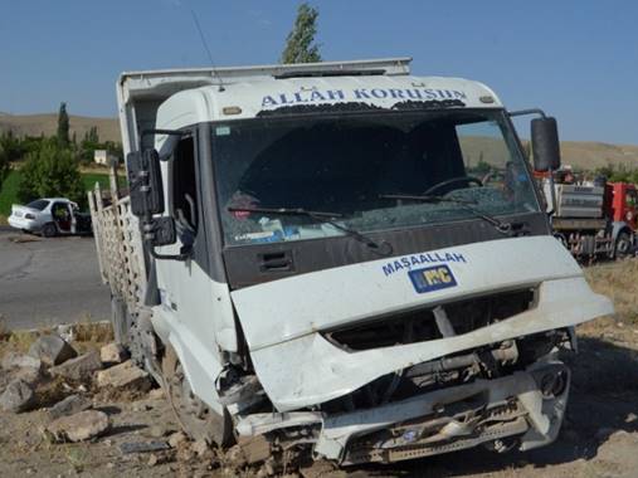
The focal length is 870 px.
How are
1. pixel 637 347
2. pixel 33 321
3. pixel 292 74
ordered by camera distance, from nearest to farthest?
pixel 292 74 → pixel 637 347 → pixel 33 321

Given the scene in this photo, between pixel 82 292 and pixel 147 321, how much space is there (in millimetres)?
9597

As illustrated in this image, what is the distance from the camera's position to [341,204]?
513 centimetres

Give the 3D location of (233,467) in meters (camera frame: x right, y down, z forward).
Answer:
(-0.53, 1.41, 5.42)

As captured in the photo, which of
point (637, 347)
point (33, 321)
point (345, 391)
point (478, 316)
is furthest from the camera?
point (33, 321)

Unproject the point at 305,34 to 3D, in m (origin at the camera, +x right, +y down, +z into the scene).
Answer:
(-0.28, -4.22, 18.07)

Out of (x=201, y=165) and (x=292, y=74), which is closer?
(x=201, y=165)

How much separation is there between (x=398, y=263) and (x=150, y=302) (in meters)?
2.69

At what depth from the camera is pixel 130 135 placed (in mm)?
7659

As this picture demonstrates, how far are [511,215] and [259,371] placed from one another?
196 centimetres

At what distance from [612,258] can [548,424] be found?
21196 millimetres

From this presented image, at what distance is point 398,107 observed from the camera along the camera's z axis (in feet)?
18.0

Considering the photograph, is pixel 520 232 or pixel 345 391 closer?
pixel 345 391

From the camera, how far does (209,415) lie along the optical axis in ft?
18.4

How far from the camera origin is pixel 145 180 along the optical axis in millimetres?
5070

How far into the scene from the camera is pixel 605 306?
16.3ft

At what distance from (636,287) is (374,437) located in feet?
34.4

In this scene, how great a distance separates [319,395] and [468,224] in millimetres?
1543

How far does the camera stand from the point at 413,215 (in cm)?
516

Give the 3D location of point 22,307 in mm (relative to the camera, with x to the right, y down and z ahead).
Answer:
(-4719, 1090, 14075)

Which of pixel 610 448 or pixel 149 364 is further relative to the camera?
pixel 149 364

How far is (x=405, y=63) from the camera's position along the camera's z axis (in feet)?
27.4

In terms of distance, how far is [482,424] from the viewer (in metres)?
4.80
